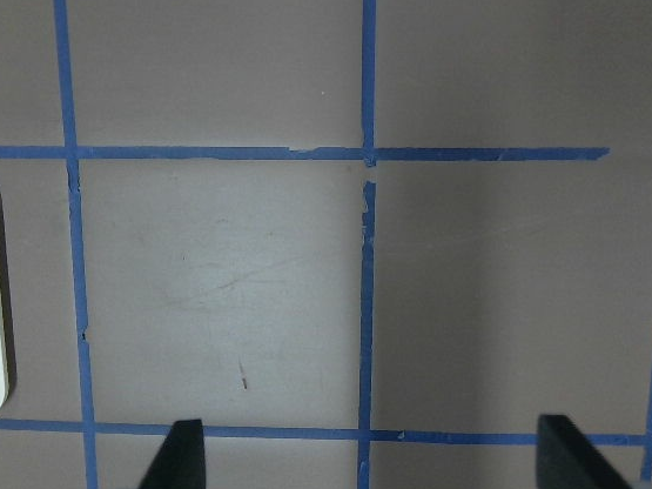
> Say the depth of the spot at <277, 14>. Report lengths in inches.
approximately 16.2 in
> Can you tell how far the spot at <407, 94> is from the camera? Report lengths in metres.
approximately 0.419 m
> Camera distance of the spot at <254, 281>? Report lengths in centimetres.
approximately 45.3 cm
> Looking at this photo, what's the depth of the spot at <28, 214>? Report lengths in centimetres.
approximately 45.1 cm
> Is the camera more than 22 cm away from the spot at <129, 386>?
yes
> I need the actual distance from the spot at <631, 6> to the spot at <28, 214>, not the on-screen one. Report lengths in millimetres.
approximately 502 mm
